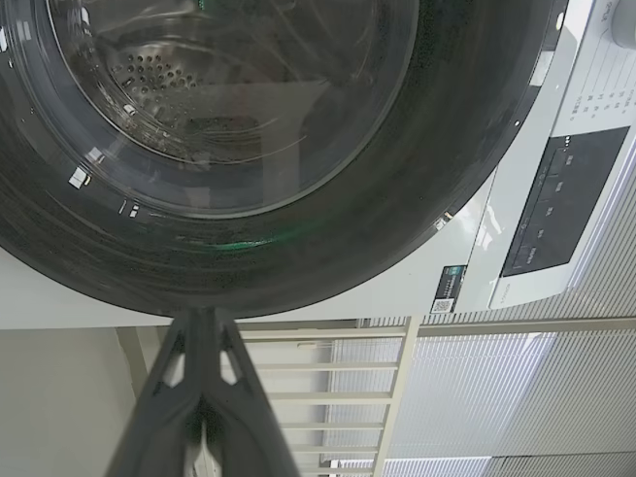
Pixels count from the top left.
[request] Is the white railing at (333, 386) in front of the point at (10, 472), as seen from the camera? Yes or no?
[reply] No.
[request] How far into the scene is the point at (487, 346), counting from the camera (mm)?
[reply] 2047mm from the camera.
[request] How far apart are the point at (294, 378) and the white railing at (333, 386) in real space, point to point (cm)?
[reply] 17.3cm or so.
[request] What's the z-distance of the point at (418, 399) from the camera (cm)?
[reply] The point at (418, 399) sits about 220.3cm away.
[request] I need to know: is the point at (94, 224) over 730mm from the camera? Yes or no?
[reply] No.
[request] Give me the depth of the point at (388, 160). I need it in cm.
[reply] Looks like 40.5cm.
